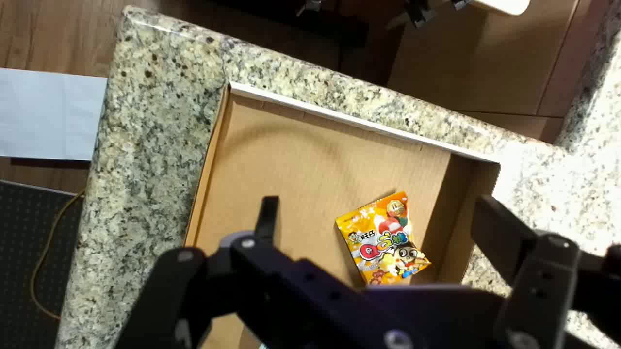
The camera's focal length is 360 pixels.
- Give an estimate of the distance between the orange packet near (381, 237) and pixel (318, 272).
- about 35.1 centimetres
- In this picture, how far from the camera is the orange packet near (381, 237)?
- about 43.3 centimetres
- Tell me how much more distant pixel (600, 146) is than pixel (436, 312).
- about 42.9 centimetres
- Of pixel (515, 235) and pixel (387, 214), which has the smaller depth?
- pixel (515, 235)
- At what distance from the camera does pixel (7, 202) appear?
- about 104.1 centimetres
- Checking: how far is pixel (21, 55) from pixel (7, 202)?
- about 45.1 centimetres
